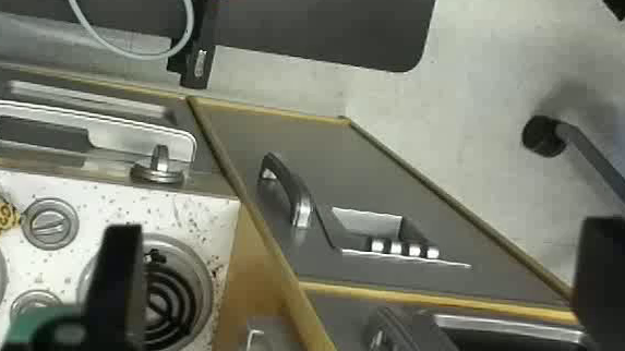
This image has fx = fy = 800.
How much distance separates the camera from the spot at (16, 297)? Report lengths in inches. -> The distance between the lens and the spot at (16, 297) is 29.3in.
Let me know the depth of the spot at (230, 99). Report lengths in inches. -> The spot at (230, 99) has a depth from the camera of 49.0in.
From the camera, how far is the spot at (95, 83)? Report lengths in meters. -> The camera sees the spot at (95, 83) at a depth of 1.120m.
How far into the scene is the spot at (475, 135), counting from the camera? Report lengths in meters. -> The estimated depth of the spot at (475, 135) from the camera is 1.368m.
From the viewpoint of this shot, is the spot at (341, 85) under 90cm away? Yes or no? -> No
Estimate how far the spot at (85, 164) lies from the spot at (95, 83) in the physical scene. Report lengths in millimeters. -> The estimated distance from the spot at (85, 164) to the spot at (95, 83) is 389mm.
